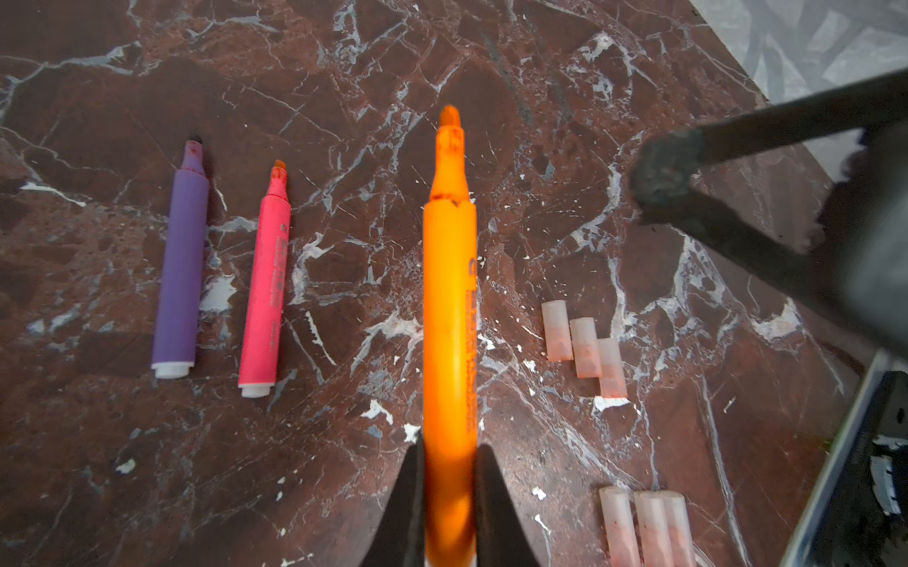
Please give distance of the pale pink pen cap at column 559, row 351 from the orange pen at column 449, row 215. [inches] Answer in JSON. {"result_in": 5.9}
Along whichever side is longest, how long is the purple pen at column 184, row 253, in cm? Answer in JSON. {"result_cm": 12.1}
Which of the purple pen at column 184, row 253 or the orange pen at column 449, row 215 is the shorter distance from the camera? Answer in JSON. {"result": "orange pen"}
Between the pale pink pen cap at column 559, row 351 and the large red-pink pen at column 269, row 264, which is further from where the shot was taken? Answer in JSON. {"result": "pale pink pen cap"}
